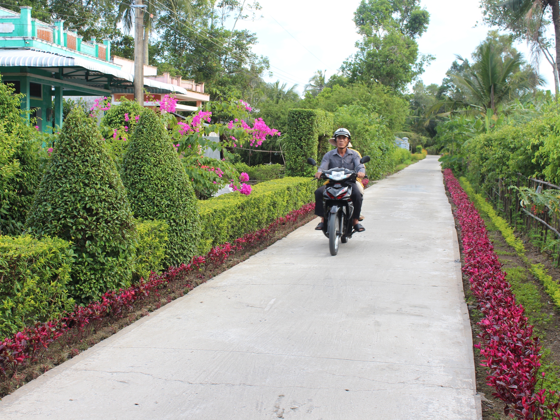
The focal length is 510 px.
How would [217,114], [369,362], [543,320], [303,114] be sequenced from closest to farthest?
[369,362] → [543,320] → [217,114] → [303,114]

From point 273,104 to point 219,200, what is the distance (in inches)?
963

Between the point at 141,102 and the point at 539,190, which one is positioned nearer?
the point at 539,190

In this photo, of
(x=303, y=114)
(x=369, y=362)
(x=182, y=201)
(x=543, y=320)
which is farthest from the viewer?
(x=303, y=114)

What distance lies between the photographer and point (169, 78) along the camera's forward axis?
31.1 meters

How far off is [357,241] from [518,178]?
359 centimetres

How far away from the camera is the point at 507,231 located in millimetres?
9658

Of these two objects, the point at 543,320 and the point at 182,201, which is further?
the point at 182,201

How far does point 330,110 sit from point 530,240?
18.8 m

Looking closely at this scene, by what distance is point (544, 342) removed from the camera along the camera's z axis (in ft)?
14.3

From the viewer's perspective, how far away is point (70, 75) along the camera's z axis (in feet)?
50.6

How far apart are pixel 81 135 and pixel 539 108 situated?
12777 mm

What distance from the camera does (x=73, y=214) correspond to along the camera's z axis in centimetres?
433

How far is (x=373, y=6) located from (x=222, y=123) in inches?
2087

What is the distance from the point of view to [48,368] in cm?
372

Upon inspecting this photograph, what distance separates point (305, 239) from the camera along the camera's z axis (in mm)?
9104

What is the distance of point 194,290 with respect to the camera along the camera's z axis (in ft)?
19.1

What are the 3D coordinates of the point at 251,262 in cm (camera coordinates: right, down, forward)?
(-40, 74, 721)

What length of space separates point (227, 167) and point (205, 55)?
34.8 meters

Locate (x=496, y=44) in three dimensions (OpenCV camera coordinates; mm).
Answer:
(20206, -15448, 48052)

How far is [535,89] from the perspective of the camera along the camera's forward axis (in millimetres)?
41460

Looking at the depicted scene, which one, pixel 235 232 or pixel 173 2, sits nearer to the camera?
pixel 235 232

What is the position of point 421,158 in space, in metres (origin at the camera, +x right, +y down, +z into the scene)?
(17.48, -6.42, 63.45)
